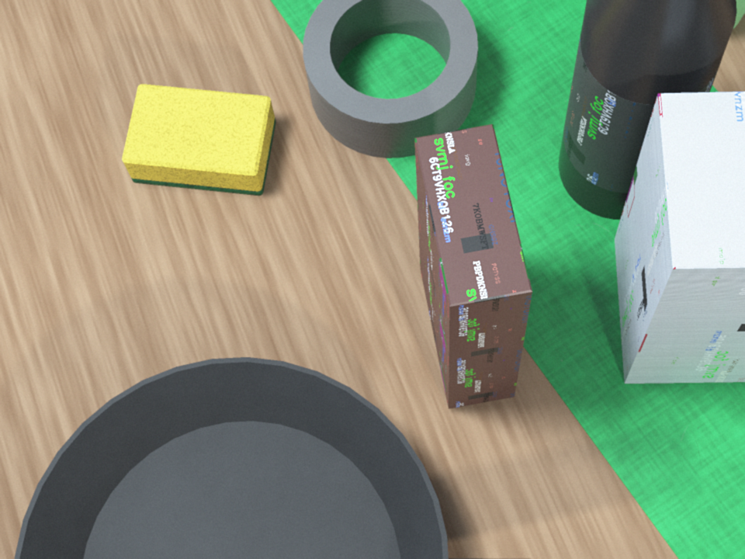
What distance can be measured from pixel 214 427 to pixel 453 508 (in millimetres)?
150

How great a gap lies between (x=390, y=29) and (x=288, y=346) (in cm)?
22.8

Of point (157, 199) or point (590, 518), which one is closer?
point (590, 518)

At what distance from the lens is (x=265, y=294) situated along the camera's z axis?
85.4 cm

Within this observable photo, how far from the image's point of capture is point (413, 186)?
87.4 cm

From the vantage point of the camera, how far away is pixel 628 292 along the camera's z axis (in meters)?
0.794

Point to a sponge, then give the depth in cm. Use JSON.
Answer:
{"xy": [199, 140], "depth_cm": 85.8}

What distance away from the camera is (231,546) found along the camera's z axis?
793mm

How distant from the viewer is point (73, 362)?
0.843 meters

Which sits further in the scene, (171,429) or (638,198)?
(171,429)

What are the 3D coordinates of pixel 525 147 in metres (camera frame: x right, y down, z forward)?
(0.099, -0.085, 0.881)

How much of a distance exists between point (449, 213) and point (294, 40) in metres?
0.294

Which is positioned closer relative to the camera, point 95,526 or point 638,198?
point 638,198

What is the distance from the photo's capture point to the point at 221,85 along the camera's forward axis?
910 mm

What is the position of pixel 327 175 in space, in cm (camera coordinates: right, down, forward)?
(-2.9, -6.7, 88.2)

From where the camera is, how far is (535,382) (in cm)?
82.5

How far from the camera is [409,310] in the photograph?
0.845m

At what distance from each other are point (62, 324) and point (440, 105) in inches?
10.68
